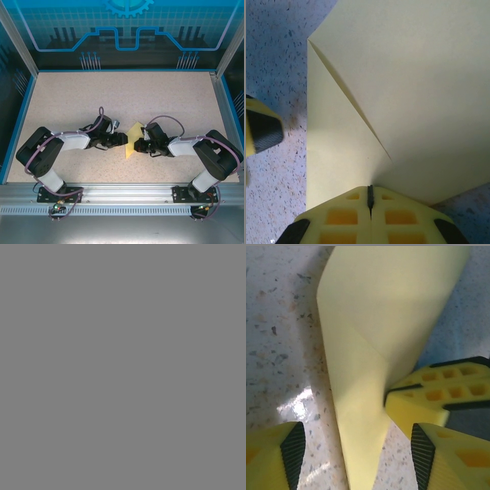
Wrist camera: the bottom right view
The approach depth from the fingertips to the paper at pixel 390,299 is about 64 mm.
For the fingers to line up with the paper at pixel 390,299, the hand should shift 18 mm right.
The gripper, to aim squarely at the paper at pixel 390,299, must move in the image up.
